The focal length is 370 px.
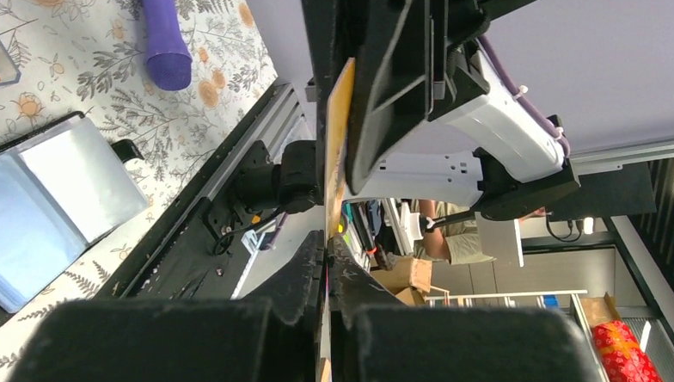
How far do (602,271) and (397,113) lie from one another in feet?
17.746

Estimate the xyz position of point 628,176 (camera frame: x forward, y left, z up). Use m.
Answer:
(0.837, -0.655, 0.032)

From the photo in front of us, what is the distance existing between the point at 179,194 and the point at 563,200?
84.0 centimetres

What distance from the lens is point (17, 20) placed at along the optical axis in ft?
0.968

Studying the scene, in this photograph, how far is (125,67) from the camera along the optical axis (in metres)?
0.389

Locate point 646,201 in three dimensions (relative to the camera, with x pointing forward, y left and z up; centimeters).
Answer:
(83.3, -69.4, -2.4)

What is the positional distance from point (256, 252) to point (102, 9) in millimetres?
357

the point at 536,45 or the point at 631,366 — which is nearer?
the point at 536,45

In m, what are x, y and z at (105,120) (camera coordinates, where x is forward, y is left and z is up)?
(0.356, 0.228, 0.069)

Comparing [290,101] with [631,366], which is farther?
[631,366]

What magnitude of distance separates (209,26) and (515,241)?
0.929 meters

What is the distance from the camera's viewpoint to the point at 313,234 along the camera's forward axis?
0.137 m

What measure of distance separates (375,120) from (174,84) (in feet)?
1.128

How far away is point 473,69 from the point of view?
0.304 metres

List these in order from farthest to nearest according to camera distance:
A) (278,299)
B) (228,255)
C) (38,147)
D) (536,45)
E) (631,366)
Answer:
(631,366) → (536,45) → (228,255) → (38,147) → (278,299)

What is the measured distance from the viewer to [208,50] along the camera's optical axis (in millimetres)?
529

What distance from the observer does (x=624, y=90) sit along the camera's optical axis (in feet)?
2.152

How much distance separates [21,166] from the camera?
10.78 inches

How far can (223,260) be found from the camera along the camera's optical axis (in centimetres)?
48.6

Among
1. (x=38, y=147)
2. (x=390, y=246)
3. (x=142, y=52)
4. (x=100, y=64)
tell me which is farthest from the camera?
(x=390, y=246)

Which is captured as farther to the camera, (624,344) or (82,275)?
(624,344)

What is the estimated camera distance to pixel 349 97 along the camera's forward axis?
145mm

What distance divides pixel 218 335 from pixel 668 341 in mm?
5105
